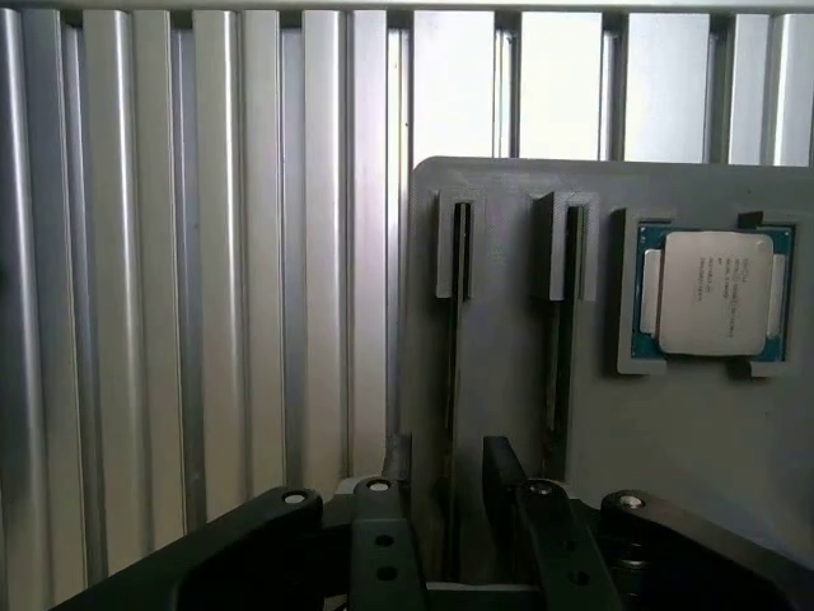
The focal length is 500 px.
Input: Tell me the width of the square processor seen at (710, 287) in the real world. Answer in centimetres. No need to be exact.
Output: 5
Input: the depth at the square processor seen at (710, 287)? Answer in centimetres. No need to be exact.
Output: 17
